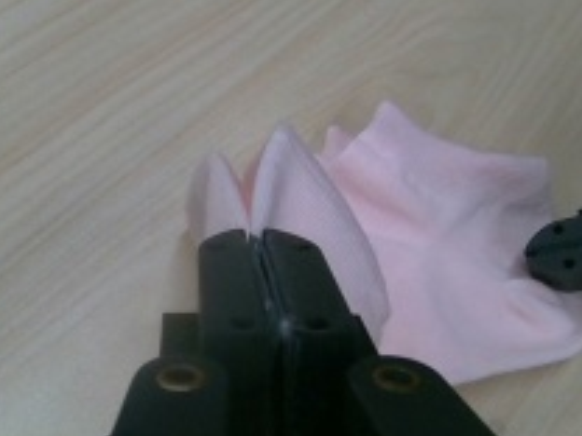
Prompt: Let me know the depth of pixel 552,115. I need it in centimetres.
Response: Approximately 25.5 centimetres

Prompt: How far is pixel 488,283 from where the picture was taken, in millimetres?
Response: Approximately 206 millimetres

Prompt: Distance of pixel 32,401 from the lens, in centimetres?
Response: Approximately 16.3 centimetres

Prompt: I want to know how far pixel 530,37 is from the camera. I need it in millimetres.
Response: Approximately 270 millimetres

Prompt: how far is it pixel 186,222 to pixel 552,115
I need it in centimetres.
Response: Approximately 15.2 centimetres

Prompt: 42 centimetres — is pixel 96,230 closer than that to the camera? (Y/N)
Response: Y

